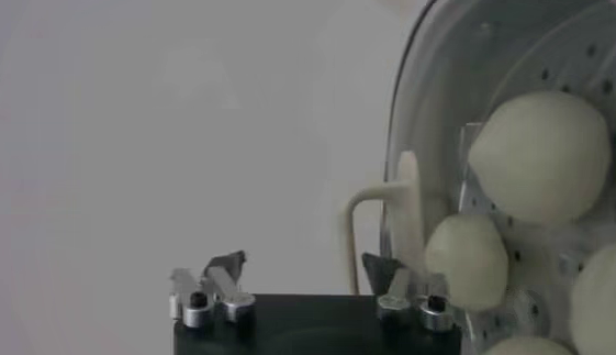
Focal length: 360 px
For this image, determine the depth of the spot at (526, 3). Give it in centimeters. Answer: Around 21.9 cm.
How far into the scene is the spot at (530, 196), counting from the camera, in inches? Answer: Around 8.1 in.
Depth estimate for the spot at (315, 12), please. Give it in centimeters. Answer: Around 52.9 cm.
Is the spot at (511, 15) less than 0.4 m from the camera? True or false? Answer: True.
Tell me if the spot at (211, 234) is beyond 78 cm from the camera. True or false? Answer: False.
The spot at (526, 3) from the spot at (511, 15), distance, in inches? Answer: Around 0.4 in.
